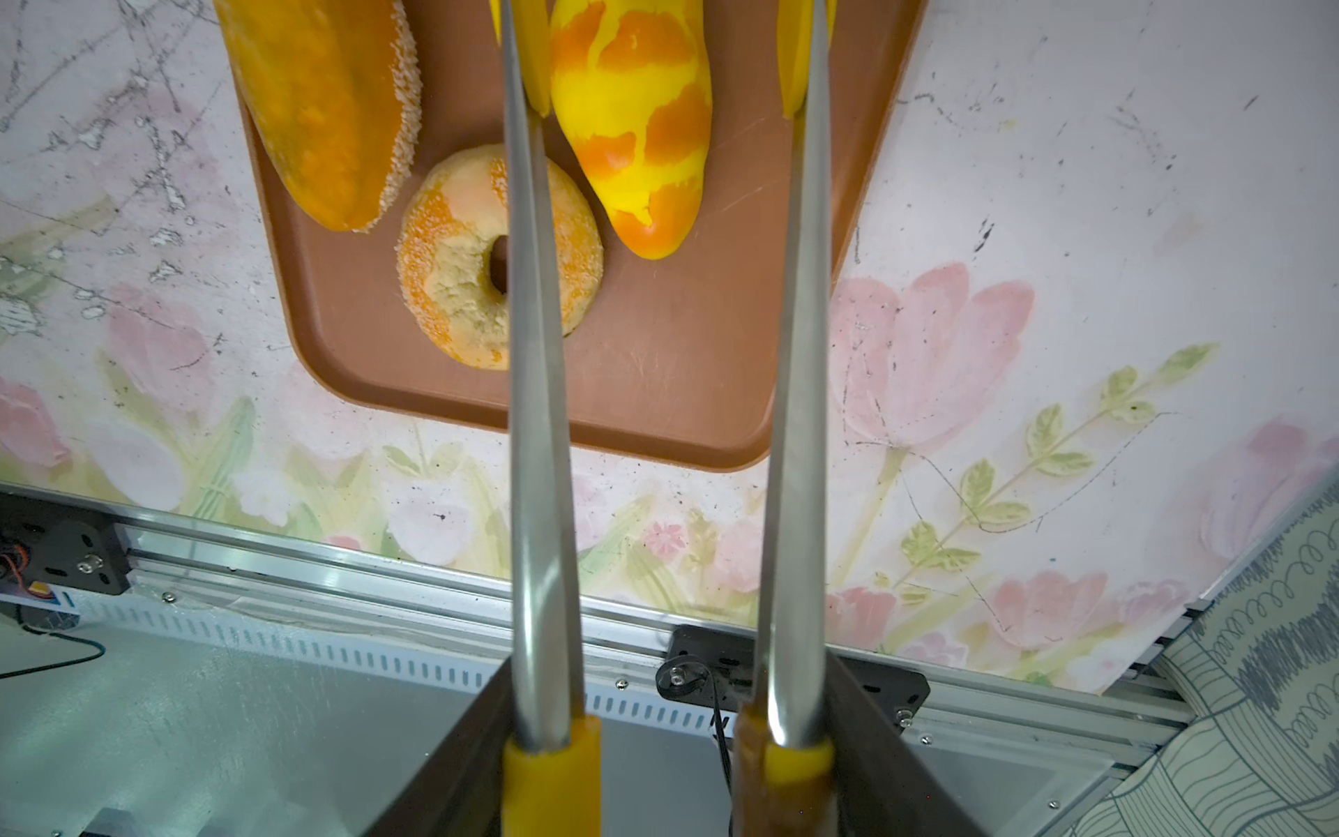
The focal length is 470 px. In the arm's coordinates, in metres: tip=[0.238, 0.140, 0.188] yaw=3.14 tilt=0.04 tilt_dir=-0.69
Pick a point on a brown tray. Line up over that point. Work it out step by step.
Brown tray: at (671, 350)
Where the gripper would land: (676, 362)
Offset right in the image: about -0.003 m
Offset up in the image: about 0.006 m
Image right, in the arm's axes = (cos(yaw), sin(yaw)) = (cos(3.14), sin(3.14)) = (-1.000, 0.002)
Image up, in the arm's axes = (-sin(yaw), cos(yaw)) = (-0.002, -1.000)
Move = offset right * image right + offset up * image up = -0.003 * (-1.000, 0.002) + 0.006 * (-0.002, -1.000) = (0.003, -0.006) m
Goal = tip + move = (0.238, 0.140) + (0.003, -0.006) = (0.241, 0.134) m
Distance to move = sqrt(0.003^2 + (-0.006)^2) = 0.007 m
Lined up to begin with (within 0.02 m)? 0.007 < 0.02, so yes
